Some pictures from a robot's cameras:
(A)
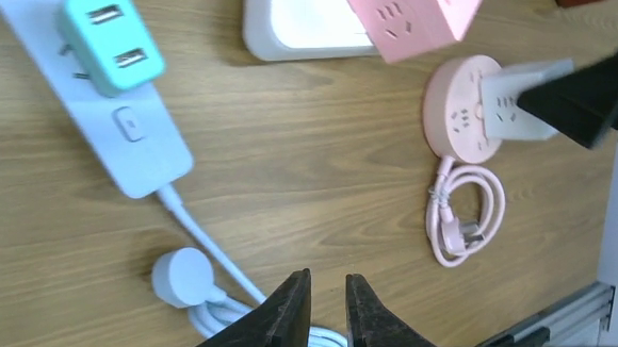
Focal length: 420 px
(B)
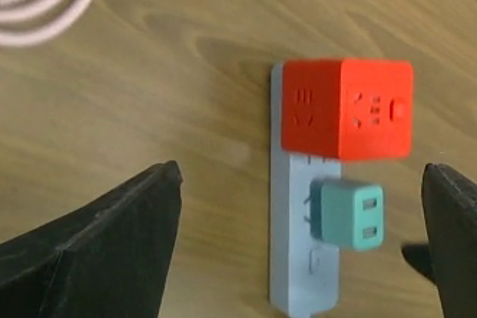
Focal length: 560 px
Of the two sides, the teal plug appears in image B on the right.
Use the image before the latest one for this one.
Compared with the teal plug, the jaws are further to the right in the image.
